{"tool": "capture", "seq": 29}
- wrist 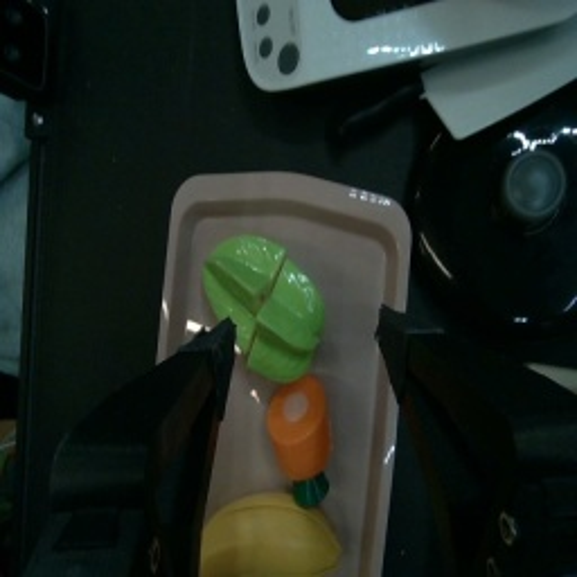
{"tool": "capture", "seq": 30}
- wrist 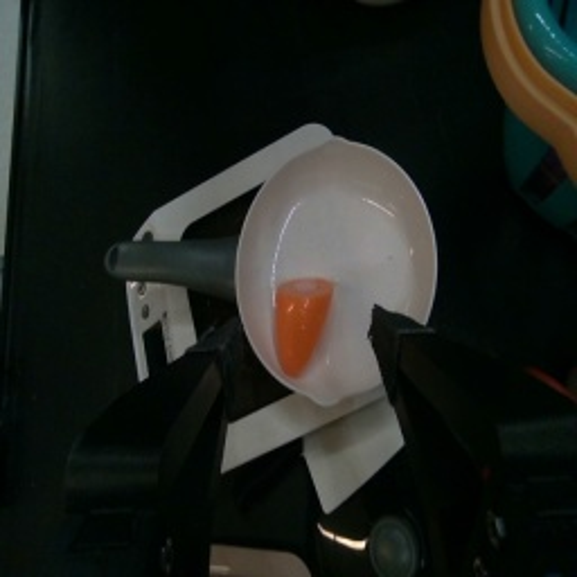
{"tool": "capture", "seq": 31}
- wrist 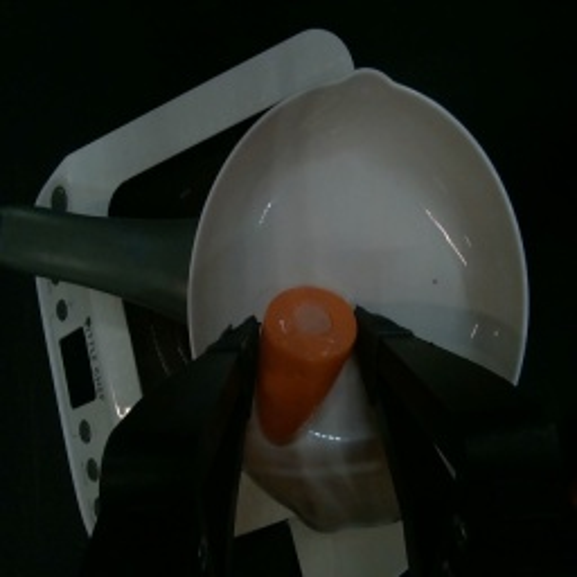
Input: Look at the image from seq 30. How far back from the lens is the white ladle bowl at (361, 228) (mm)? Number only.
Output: 213
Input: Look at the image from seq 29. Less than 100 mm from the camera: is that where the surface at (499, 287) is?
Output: No.
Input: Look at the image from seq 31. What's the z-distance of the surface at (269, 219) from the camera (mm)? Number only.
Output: 143
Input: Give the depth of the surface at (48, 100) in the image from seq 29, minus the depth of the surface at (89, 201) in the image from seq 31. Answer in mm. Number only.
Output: 81
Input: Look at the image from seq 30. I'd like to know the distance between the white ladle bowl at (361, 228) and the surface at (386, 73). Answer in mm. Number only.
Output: 116
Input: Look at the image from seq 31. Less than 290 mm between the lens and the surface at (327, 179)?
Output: Yes.
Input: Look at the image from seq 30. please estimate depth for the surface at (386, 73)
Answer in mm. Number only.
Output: 269
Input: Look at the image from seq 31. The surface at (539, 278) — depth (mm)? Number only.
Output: 155
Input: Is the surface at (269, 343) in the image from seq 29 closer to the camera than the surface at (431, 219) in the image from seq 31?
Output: No.
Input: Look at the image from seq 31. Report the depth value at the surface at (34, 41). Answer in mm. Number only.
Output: 204
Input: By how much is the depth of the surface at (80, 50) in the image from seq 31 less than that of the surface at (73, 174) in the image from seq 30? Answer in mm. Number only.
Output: 130
